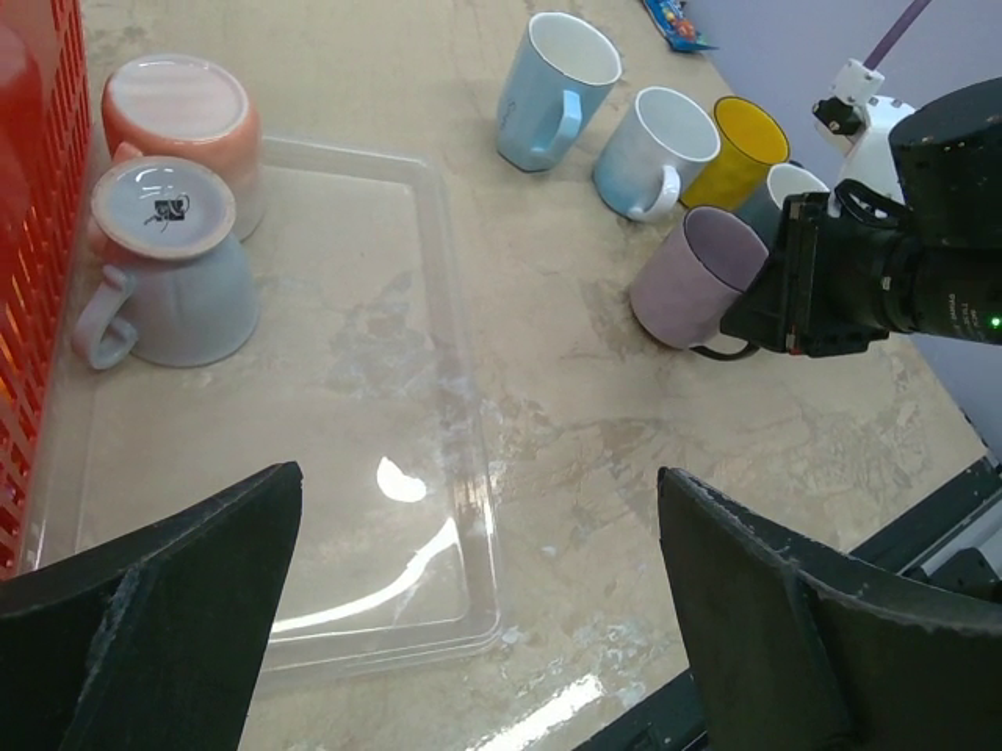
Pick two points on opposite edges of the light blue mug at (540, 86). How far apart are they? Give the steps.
Real size ≈ 7.5 cm
Edge pixels: (513, 68), (590, 120)
Size in pixels = √((590 − 513)² + (120 − 68)²) = 93 px
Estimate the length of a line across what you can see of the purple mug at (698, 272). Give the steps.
Real size ≈ 11.5 cm
Edge pixels: (690, 348), (706, 206)
Size in pixels = √((706 − 690)² + (348 − 206)²) = 143 px
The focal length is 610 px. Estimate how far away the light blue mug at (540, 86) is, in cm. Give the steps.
Depth = focal length × real size / size in pixels = 610 × 7.5 / 93 = 49.2 cm
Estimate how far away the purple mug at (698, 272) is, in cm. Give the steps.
Depth = focal length × real size / size in pixels = 610 × 11.5 / 143 = 49.1 cm
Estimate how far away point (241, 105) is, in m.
0.363
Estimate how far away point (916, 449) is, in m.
0.595
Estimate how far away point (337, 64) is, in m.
0.538
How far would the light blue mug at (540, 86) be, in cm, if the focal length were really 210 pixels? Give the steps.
Depth = focal length × real size / size in pixels = 210 × 7.5 / 93 = 16.9 cm
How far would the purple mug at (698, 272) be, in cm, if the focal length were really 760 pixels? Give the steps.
Depth = focal length × real size / size in pixels = 760 × 11.5 / 143 = 61.1 cm
